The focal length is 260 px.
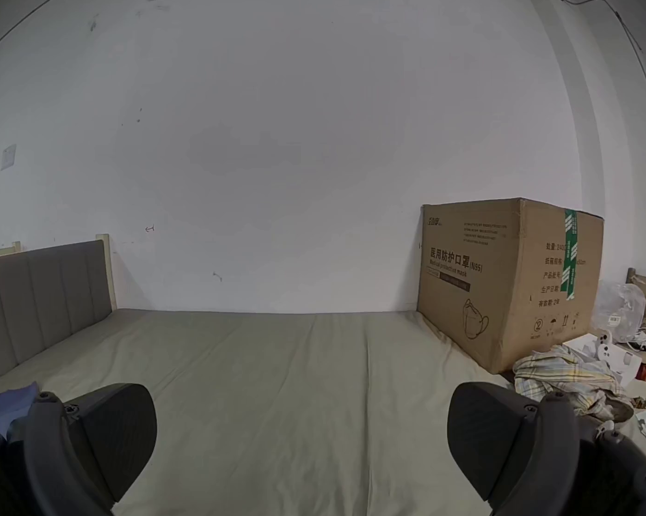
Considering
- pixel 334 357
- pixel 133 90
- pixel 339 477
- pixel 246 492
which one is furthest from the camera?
pixel 133 90

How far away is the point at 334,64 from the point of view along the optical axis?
1002 millimetres

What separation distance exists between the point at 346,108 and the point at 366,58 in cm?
30.4

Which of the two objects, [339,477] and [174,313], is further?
[174,313]

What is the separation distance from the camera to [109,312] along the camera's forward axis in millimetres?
967

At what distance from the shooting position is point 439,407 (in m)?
0.508

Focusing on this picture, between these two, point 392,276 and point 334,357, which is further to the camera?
point 392,276

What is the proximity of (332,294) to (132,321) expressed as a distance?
89.9 cm

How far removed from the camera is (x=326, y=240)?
3.678ft

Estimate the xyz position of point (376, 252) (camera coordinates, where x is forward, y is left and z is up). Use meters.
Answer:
(1.150, -0.236, 0.025)

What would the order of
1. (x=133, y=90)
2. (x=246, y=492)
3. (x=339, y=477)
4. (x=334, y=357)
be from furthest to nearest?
(x=133, y=90), (x=334, y=357), (x=339, y=477), (x=246, y=492)

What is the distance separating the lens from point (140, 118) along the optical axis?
95.1cm

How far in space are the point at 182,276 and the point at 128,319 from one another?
325mm

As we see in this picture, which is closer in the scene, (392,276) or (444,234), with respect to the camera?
(444,234)

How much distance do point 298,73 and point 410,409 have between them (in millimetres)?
1305

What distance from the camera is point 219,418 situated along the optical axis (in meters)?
0.455

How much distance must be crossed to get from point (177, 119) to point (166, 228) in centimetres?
51.5

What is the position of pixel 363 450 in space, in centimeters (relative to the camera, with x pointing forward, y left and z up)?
(39.3, -8.1, -35.0)

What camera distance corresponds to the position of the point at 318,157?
41.99 inches

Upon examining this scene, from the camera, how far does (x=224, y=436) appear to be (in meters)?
0.405

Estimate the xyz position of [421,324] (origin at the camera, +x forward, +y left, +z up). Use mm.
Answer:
(1013, -405, -269)

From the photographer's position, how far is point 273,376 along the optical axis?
0.637 metres

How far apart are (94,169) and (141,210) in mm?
401
